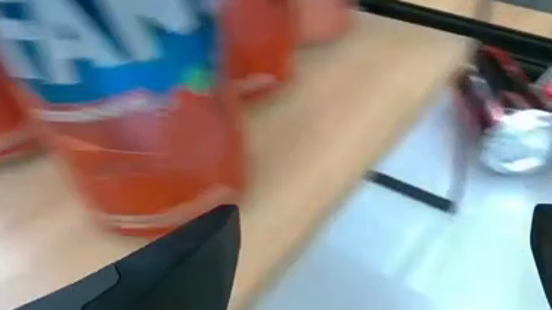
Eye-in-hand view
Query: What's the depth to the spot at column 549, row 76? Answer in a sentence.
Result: It's about 0.382 metres away.
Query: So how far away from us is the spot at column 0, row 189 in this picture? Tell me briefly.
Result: 0.214 metres, roughly.
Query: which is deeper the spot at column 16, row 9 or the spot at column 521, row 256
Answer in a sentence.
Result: That's the spot at column 521, row 256.
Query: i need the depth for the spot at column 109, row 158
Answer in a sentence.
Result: The camera is 0.154 metres from the spot at column 109, row 158.
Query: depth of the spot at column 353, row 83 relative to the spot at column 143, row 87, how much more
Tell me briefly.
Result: About 0.106 metres.
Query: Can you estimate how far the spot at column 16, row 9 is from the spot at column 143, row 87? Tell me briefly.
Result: Just about 0.034 metres.
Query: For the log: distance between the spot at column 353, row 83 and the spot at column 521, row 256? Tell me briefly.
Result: About 0.188 metres, straight-line.
